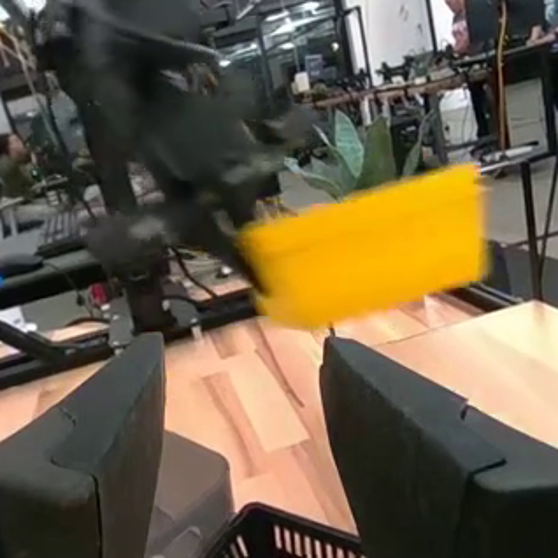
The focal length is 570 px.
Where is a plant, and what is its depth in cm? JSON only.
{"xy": [358, 165], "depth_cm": 68.7}
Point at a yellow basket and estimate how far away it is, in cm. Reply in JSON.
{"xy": [378, 250], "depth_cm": 35.6}
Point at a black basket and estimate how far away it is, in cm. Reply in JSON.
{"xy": [267, 541], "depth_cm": 34.3}
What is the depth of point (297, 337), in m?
0.69
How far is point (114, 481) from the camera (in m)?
0.07
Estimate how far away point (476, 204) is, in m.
0.35
